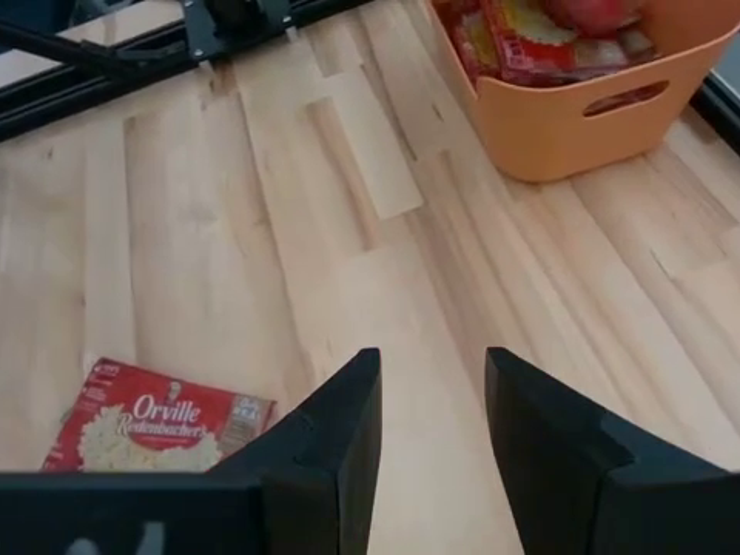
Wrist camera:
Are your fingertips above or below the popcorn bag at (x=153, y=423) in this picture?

above

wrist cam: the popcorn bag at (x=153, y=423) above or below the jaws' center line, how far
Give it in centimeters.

17.3 down

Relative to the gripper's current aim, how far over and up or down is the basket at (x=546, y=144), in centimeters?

10.5 right, then 2.1 up

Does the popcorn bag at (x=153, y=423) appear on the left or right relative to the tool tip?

left

